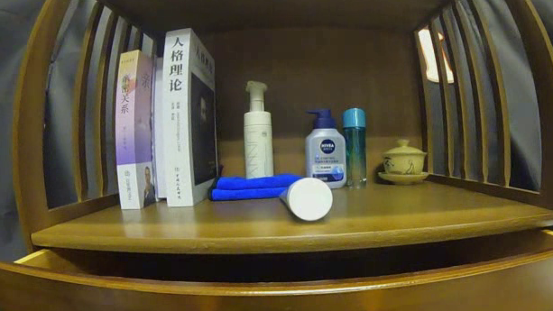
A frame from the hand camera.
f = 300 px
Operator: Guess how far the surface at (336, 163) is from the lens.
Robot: That's 436 millimetres.
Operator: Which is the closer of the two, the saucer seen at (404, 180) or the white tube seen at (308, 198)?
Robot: The white tube, it seems.
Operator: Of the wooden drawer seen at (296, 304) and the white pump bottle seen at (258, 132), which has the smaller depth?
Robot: The wooden drawer is nearer the lens.
